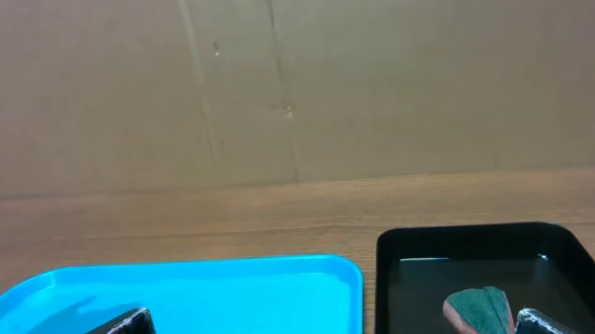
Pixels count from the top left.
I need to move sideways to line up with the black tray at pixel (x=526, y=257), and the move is 8 in to the right.
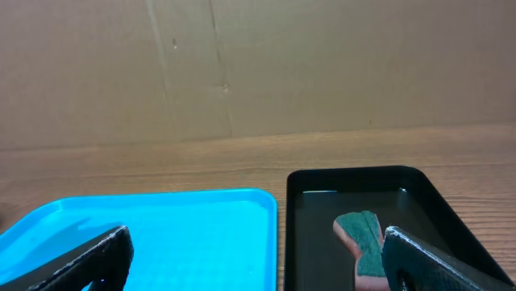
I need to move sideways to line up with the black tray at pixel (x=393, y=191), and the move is 8 in to the right.
